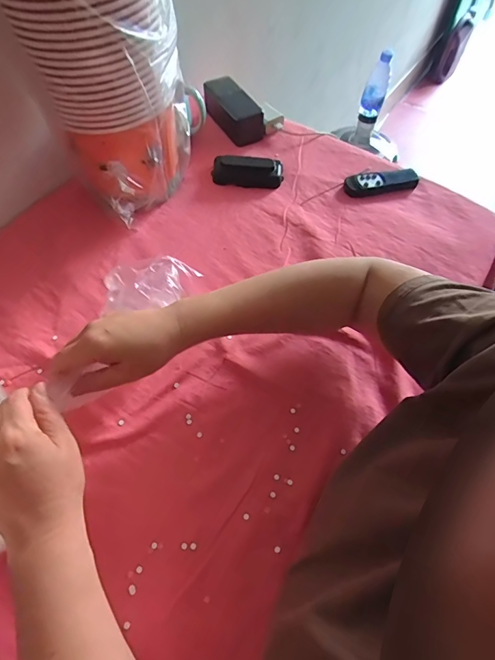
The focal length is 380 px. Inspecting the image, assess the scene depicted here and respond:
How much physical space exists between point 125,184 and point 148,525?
40.3 cm

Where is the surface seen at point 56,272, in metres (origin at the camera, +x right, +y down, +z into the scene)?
(-0.250, -0.076, 0.499)

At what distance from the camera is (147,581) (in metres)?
0.333

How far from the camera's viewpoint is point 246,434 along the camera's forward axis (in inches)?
15.69

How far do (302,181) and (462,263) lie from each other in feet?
0.873

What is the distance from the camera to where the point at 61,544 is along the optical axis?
0.894 feet

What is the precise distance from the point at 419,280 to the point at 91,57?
0.386m

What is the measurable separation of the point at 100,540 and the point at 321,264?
32.9 centimetres

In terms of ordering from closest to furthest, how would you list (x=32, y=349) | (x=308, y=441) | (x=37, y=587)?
(x=37, y=587) < (x=308, y=441) < (x=32, y=349)

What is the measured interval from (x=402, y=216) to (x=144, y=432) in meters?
0.463

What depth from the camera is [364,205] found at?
57.9 cm

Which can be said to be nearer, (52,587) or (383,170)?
(52,587)

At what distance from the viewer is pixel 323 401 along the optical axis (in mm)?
422

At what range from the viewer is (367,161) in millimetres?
639

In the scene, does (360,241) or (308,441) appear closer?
(308,441)

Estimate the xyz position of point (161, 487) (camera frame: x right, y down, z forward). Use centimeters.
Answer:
(-8.3, 15.3, 37.1)

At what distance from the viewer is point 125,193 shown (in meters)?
0.509

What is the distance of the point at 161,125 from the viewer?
47.4 centimetres

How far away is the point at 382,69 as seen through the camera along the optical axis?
105.3 cm

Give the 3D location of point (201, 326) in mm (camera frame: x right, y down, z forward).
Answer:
(-43, -3, 358)

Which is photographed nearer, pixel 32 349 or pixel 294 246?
pixel 32 349

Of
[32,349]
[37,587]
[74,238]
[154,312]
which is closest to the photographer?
[37,587]

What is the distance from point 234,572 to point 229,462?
3.70 inches
